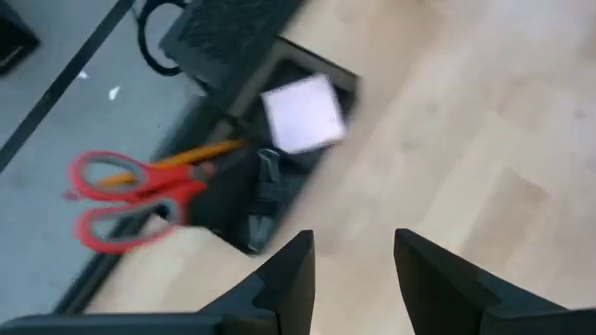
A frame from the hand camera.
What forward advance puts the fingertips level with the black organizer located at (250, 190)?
8.7 in
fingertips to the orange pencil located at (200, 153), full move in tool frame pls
5.1 in left, 1.0 in down and 8.2 in forward
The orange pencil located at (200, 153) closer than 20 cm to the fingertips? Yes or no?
no
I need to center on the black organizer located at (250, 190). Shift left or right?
left
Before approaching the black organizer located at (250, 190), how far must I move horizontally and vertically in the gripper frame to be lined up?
3.4 in left and 2.7 in down
